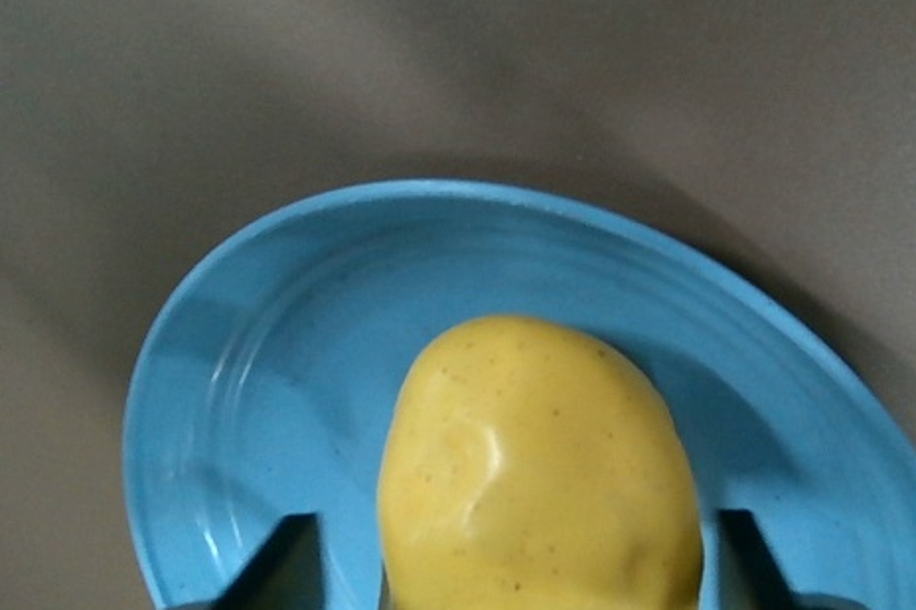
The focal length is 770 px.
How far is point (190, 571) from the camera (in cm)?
20.4
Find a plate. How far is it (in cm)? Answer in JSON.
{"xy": [281, 348], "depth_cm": 18.1}
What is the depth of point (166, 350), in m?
0.18
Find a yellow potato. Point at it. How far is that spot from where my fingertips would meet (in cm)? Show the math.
Where the fingertips would meet: at (519, 536), depth ≈ 16.4 cm
Yellow potato: at (535, 500), depth ≈ 12.3 cm
Forward = object depth − fingertip depth = 12.3 − 16.4 = -4.1 cm
Right of the fingertips ≈ 0.5 cm
Down from the fingertips ≈ -2.1 cm
Total distance = √(forward² + right² + down²) = √((-4.1)² + 0.5² + (-2.1)²) = 4.6 cm
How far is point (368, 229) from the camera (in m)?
0.16
